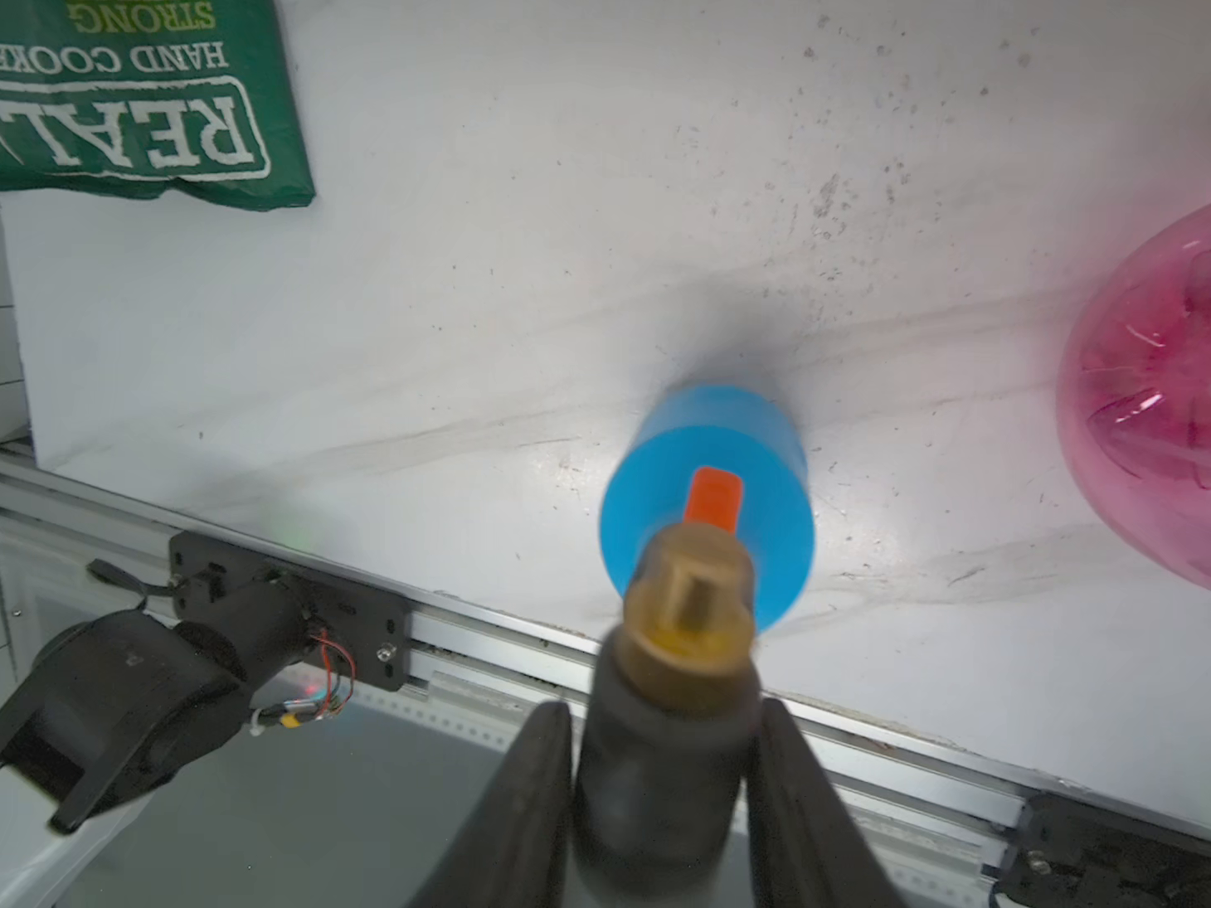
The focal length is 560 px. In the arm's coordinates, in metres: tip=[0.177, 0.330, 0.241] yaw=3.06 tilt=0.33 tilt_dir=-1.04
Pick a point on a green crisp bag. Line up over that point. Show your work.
Green crisp bag: pixel (120, 49)
Going straight down, the gripper lands at: (662, 728)
Error right in the picture ≈ -0.333 m
Error up in the picture ≈ 0.188 m
Picture right, in the arm's axes = (cos(yaw), sin(yaw)) = (cos(3.06), sin(3.06)) = (-0.997, 0.082)
Picture up, in the arm's axes = (-sin(yaw), cos(yaw)) = (-0.082, -0.997)
Move = error right × picture right + error up × picture up = -0.333 × (-0.997, 0.082) + 0.188 × (-0.082, -0.997) = (0.317, -0.215) m
New position = tip + move = (0.177, 0.330) + (0.317, -0.215) = (0.494, 0.115) m
Distance to move = √(0.317² + (-0.215)²) = 0.383 m
Already lined up (within 0.02 m)? 0.383 ≥ 0.02, so no
